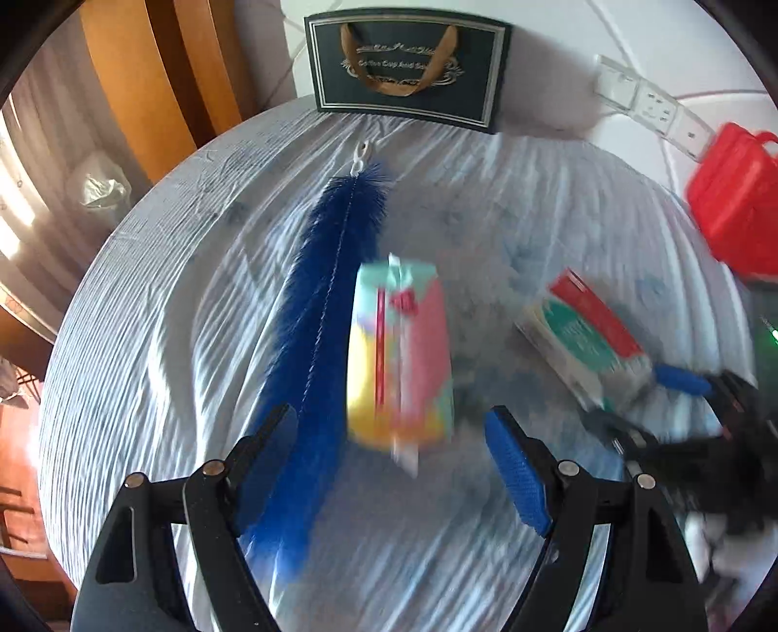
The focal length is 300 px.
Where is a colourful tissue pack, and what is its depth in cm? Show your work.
Location: (400, 358)
Edge pixels: (346, 365), (450, 365)
Size in the image = 450 - 346 = 104 px
Real size ≈ 4.4 cm
Distance = focal length × real size / size in the image = 300 × 4.4 / 104 = 12.7 cm
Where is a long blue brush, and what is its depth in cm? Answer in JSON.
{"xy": [331, 311], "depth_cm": 21.1}
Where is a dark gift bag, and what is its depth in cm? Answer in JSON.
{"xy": [409, 73], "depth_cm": 29.0}
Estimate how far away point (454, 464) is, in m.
0.17
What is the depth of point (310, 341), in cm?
20.2
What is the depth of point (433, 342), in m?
0.13
